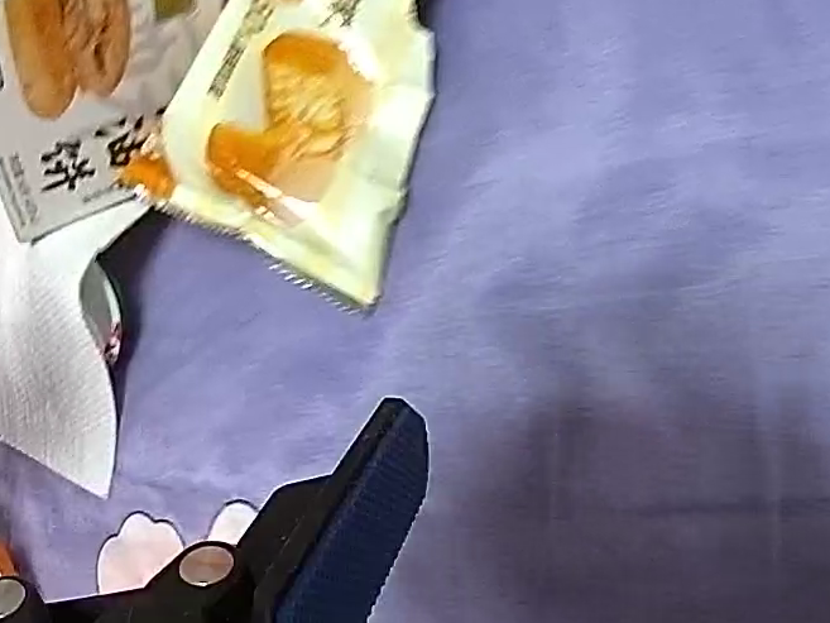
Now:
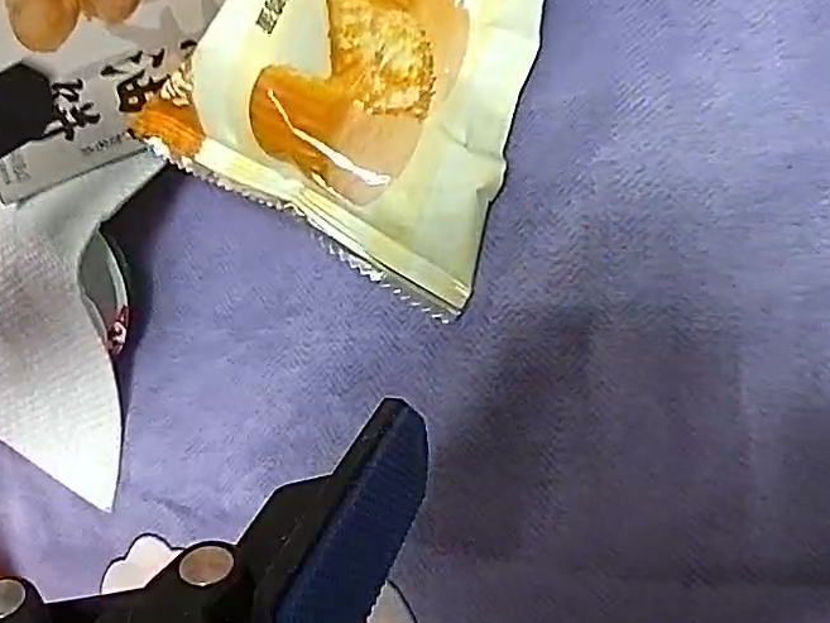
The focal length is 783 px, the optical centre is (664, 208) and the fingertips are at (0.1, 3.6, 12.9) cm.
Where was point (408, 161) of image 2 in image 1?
[326, 192]
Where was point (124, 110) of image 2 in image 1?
[114, 165]
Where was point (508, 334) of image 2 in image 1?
[406, 323]
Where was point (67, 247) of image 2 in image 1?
[70, 277]
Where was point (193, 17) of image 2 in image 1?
[163, 89]
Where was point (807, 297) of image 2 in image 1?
[639, 279]
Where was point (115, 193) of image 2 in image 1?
[108, 232]
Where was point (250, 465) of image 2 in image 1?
[214, 446]
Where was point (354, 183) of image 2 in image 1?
[286, 212]
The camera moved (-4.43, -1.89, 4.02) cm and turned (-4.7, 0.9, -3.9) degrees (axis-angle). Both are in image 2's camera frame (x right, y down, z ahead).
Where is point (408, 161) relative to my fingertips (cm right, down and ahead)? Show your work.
In image 1: (326, 192)
Lens distortion: too large to triangulate
Depth by eye ≈ 18.2 cm
Right of the camera ≈ -6.2 cm
Down from the camera ≈ -1.1 cm
From the fingertips = (right, down, depth) - fingertips = (-6.2, -1.1, 18.2) - (0.1, 3.6, 12.9) = (-6.3, -4.7, 5.3) cm
If I closed now, would that point be between the fingertips? no
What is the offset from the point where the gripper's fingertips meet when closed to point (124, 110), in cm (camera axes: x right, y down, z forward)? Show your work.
In image 1: (114, 165)
Lens distortion: significant, but it mostly cancels in the depth
With the camera's turn undone = (114, 165) rotated by (4.7, -0.9, 3.9) degrees = (96, 61)
Shift in y = 61 - 110 = -49 px
Pixels from centre = 61 - 208 = -147 px
Depth = (focal length × move down - pixels from centre × move ahead) / shift = (783 × (-1.89) - (-147) × 4.02) / (-49) = (-1479.87 - (-590.94)) / (-49) = -888.93 / (-49) = 18.1 cm
Right of the camera ≈ -15.2 cm
Down from the camera ≈ -2.8 cm
From the fingertips = (right, down, depth) - fingertips = (-15.2, -2.8, 18.1) - (0.1, 3.6, 12.9) = (-15.3, -6.4, 5.2) cm
If I closed now, would that point be between the fingertips? no
